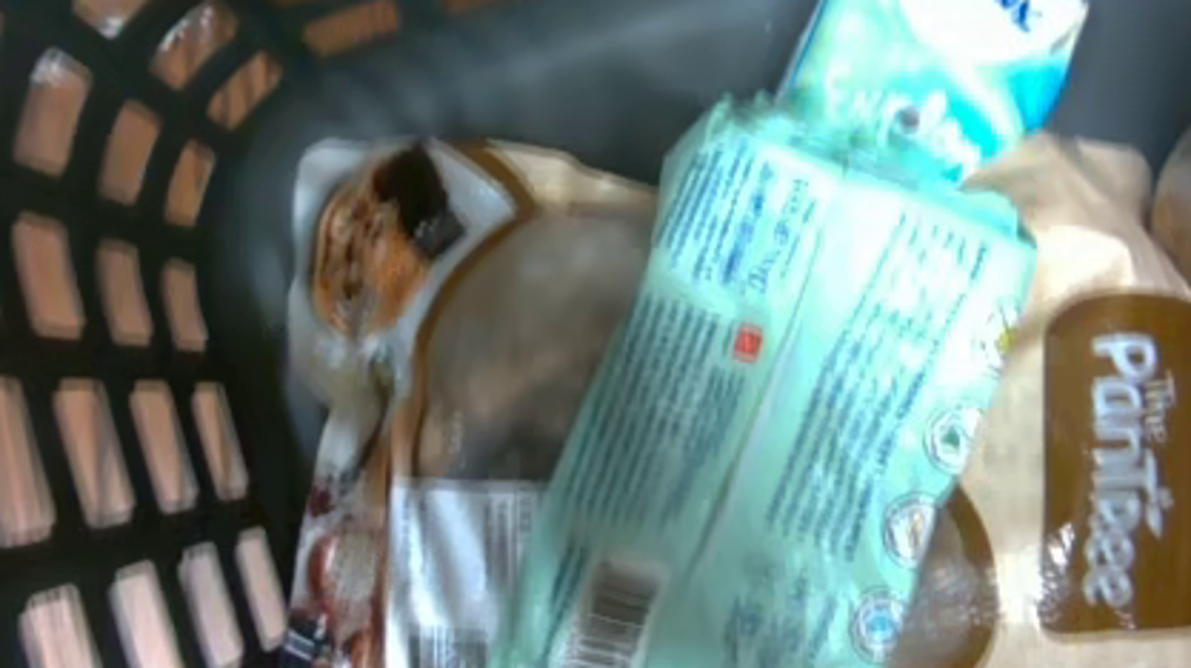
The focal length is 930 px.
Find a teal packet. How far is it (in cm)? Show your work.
Location: (752, 481)
Edges: (589, 389), (932, 515)
Apparent size = √((932 − 589)² + (515 − 389)²) = 365 px
Physical size ≈ 6.6 cm
Distance from the camera = focal length × physical size ÷ apparent size = 930 × 6.6 ÷ 365 = 16.8 cm
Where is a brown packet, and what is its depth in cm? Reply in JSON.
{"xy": [1101, 623], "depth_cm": 18.7}
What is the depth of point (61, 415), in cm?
16.1
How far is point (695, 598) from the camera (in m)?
0.170
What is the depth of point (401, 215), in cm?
20.2
